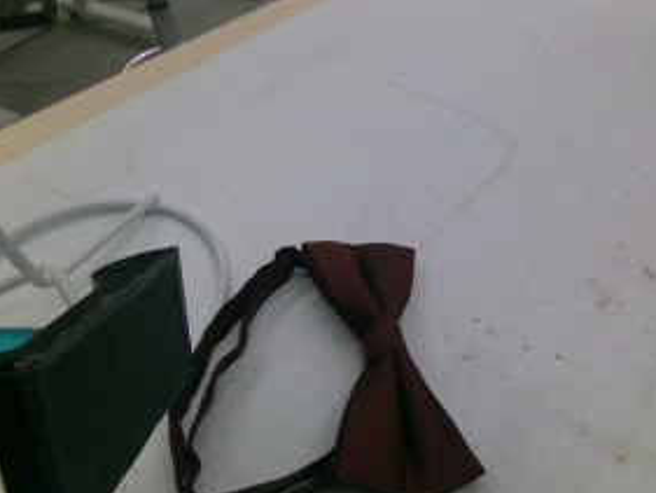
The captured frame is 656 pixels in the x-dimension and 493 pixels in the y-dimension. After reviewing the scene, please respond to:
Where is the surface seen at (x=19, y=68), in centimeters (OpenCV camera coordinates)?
(-97.2, -56.5, 169.7)

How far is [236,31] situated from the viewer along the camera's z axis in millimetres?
474

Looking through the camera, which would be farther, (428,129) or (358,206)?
(428,129)

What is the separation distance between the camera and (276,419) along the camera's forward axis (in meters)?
0.210

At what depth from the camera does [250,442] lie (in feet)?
0.672

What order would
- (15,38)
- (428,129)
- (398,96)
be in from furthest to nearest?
(15,38), (398,96), (428,129)

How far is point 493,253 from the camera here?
0.843ft

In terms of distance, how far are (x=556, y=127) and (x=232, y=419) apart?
26.8 cm

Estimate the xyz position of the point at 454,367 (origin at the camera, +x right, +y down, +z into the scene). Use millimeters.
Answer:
(55, 53, 218)

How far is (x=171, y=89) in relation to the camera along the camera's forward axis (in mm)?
381

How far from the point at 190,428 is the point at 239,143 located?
18.6 cm

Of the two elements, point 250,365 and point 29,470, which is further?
point 250,365

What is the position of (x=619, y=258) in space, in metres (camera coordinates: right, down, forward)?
(0.151, 0.006, 0.249)

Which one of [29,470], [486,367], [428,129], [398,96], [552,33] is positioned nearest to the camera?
[29,470]

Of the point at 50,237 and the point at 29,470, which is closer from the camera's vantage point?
the point at 29,470

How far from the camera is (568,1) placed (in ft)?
1.453

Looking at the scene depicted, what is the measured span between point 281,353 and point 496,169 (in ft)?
0.559

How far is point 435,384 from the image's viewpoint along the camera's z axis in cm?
21.3

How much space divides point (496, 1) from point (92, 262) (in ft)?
1.321

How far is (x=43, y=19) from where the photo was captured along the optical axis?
1854 mm

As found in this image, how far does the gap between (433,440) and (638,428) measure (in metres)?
0.087

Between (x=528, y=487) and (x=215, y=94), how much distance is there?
1.035 feet

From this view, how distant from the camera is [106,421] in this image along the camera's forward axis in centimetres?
6.7
